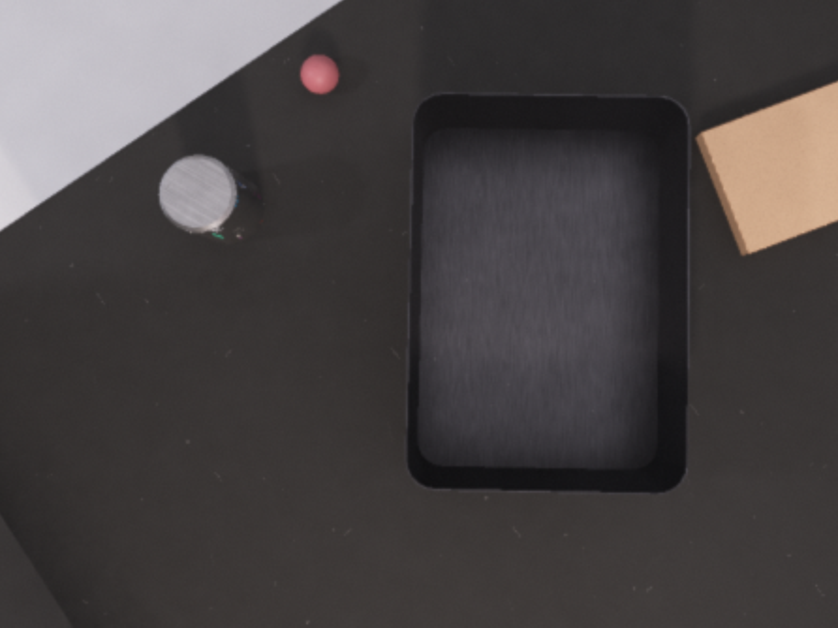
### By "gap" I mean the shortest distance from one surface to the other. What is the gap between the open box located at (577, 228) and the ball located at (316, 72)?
110 millimetres

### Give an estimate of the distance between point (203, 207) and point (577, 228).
382 millimetres

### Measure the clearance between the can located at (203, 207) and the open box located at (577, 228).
168 millimetres

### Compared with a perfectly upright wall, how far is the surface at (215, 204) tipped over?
89 degrees

